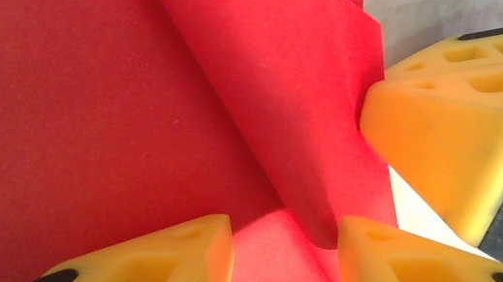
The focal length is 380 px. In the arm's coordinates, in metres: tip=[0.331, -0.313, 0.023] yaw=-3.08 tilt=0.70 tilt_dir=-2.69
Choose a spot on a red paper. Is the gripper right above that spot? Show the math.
Red paper: at (117, 134)
Spot straight below the gripper: (265, 219)
Error right in the picture: about -0.034 m
Error up in the picture: about 0.029 m
Picture right, in the arm's axes = (cos(yaw), sin(yaw)) = (cos(-3.08), sin(-3.08)) = (-0.998, -0.062)
Picture up, in the arm's axes = (-sin(yaw), cos(yaw)) = (0.062, -0.998)
Move = error right * picture right + error up * picture up = -0.034 * (-0.998, -0.062) + 0.029 * (0.062, -0.998) = (0.036, -0.027) m
Target = tip + move = (0.331, -0.313) + (0.036, -0.027) = (0.367, -0.340) m
Distance to move = sqrt(0.036^2 + (-0.027)^2) = 0.045 m
Lined up (within 0.02 m)? 0.045 >= 0.02, so no
